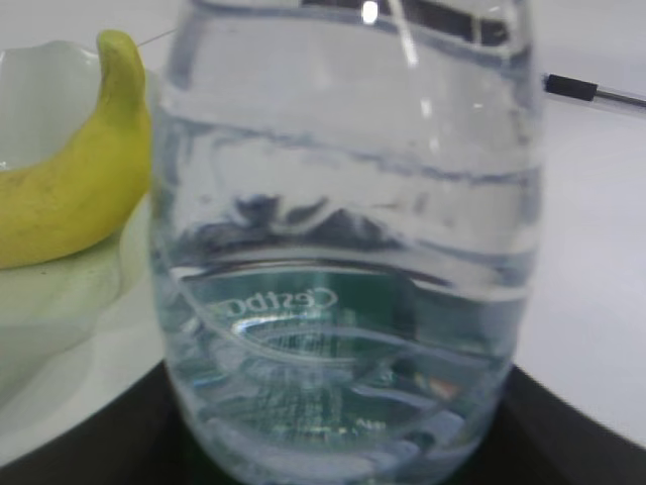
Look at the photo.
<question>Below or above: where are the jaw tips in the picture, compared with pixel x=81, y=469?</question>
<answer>Above</answer>
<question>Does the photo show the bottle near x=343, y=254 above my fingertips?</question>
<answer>Yes</answer>
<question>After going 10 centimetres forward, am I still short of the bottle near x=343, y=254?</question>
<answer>No</answer>
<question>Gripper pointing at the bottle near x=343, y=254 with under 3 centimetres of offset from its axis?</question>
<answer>Yes</answer>
